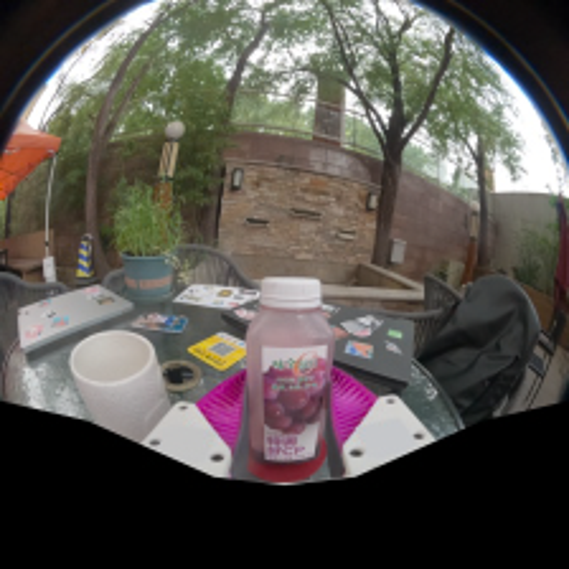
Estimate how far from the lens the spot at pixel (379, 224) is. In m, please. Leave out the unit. 3.47
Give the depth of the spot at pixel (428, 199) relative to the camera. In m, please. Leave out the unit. 3.54
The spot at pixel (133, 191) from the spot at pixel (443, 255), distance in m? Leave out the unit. 5.25
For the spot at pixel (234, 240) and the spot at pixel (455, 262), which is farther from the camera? spot at pixel (455, 262)
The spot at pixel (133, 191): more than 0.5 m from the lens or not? no
